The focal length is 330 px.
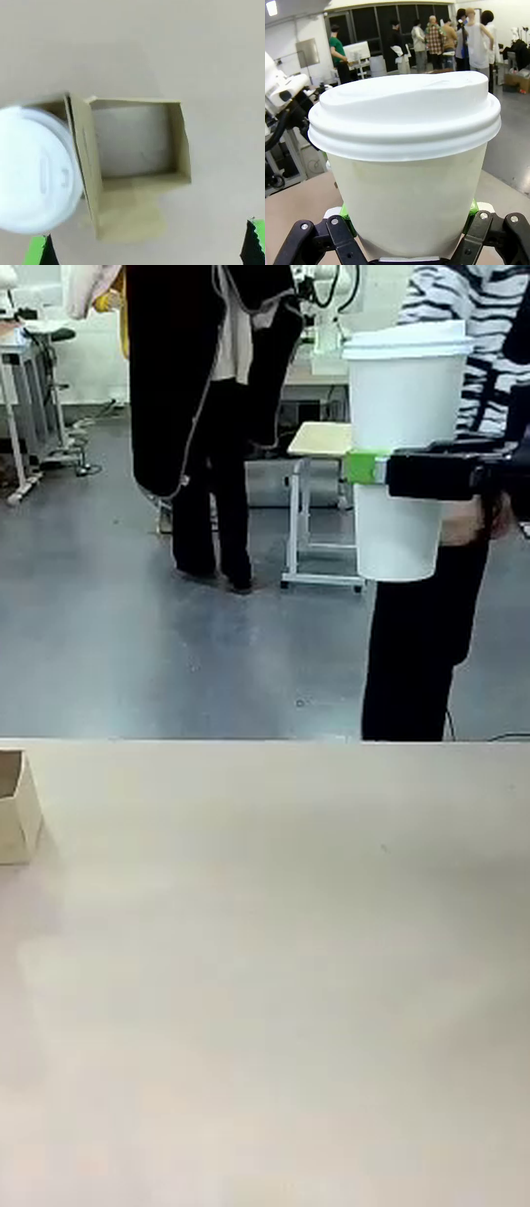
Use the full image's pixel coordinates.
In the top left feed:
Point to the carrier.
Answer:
(135, 182)

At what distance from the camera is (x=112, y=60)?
15.89 inches

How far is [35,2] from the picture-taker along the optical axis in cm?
40.0

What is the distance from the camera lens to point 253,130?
41.2cm

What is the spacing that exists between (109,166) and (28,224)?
0.613 feet

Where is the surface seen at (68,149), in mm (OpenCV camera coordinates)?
(-44, 11, 219)

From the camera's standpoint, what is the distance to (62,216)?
0.23 m

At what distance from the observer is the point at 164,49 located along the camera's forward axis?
0.41 meters

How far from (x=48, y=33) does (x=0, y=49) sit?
0.218 feet

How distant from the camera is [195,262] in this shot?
1.327 ft

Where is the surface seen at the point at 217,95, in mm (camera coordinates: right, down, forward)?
(109, -48, 410)

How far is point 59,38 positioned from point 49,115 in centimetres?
21.1

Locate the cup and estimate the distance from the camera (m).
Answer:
[24, 171], 0.216 m

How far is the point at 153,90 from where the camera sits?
0.41 meters

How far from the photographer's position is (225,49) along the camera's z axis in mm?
412

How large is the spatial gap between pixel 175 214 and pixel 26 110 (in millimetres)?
254
